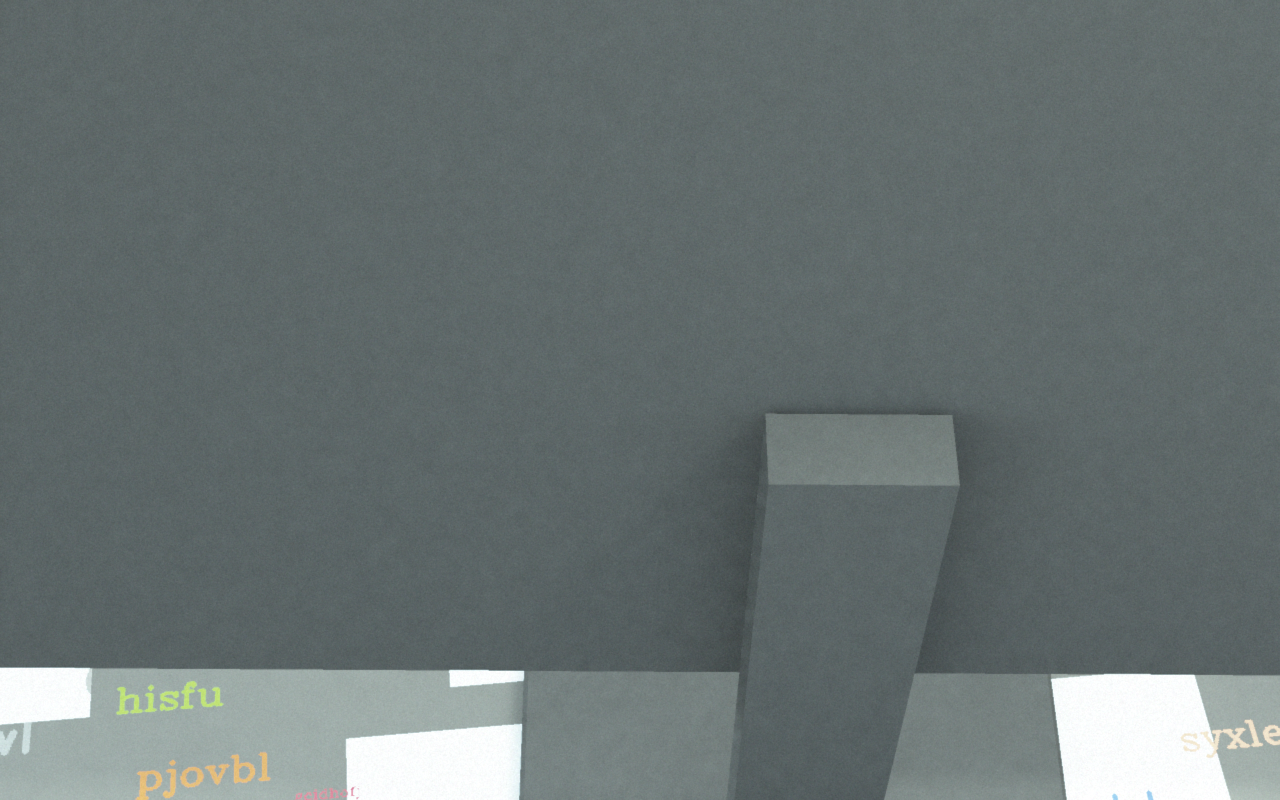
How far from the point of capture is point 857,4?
1.588 ft

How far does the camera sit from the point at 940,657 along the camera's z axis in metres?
0.733

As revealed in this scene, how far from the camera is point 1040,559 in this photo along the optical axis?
0.681m

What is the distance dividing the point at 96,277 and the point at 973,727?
0.438 meters

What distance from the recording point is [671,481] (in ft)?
2.113

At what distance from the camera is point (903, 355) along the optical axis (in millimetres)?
592

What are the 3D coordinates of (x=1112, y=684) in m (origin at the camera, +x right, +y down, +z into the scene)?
(0.199, 0.120, 0.877)

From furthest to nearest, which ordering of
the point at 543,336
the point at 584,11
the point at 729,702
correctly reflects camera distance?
1. the point at 729,702
2. the point at 543,336
3. the point at 584,11

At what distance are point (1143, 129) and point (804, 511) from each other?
15.6cm

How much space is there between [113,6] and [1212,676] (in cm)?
57.6

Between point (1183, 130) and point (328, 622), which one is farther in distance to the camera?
point (328, 622)

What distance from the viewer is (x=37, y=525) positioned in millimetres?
665

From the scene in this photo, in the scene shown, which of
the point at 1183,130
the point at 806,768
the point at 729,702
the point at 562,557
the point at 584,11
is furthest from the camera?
the point at 729,702

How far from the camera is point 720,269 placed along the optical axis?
0.562 m

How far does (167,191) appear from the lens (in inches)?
21.13

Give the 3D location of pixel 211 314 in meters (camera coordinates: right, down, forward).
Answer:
(-0.119, -0.024, 0.578)

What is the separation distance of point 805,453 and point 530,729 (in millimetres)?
289

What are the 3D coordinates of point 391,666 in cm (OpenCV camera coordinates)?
(-8.8, 9.5, 73.9)

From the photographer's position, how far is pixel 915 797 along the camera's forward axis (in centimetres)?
83.5

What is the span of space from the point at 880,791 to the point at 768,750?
5.4 cm

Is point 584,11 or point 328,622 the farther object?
point 328,622

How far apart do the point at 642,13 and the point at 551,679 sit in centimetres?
43.2

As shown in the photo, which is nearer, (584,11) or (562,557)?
(584,11)
